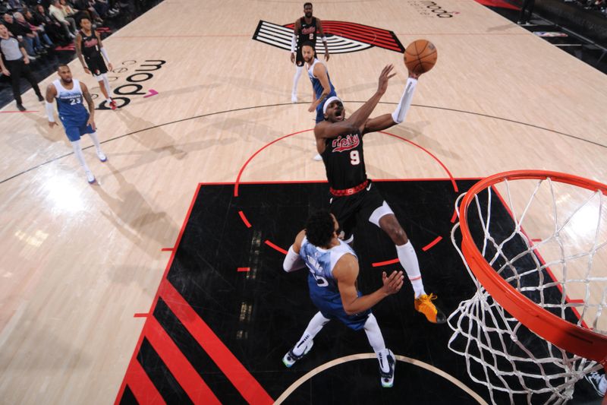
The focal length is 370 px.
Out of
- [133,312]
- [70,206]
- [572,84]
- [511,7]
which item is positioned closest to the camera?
[133,312]

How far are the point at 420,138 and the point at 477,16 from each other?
1001 cm

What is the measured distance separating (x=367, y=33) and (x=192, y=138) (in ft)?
26.1

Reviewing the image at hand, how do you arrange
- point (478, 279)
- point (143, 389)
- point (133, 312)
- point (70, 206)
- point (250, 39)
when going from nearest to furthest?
point (478, 279)
point (143, 389)
point (133, 312)
point (70, 206)
point (250, 39)

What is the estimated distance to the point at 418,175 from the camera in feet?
19.2

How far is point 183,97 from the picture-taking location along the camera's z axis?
8258 mm

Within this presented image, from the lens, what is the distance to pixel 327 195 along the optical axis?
5.45 m

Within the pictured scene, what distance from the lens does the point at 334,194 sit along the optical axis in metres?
3.99

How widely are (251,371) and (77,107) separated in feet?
14.5

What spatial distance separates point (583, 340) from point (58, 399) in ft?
13.4

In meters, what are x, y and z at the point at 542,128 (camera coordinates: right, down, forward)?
(4.59, -1.43, 7.14)

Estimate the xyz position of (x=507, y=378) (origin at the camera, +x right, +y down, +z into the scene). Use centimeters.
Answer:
(187, 161, 340)

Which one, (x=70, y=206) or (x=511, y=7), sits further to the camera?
(x=511, y=7)

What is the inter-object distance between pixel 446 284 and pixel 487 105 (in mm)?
5359

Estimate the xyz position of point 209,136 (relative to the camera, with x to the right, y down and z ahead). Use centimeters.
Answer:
(-176, -123, 691)

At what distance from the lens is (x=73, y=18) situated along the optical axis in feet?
39.1

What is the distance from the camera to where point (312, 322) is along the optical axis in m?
3.29

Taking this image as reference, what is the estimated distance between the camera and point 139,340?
373 centimetres

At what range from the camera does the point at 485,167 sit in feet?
19.8

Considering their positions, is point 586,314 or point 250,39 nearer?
point 586,314

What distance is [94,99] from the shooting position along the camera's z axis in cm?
818

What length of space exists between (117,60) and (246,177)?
692 centimetres

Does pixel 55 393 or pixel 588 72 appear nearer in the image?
pixel 55 393
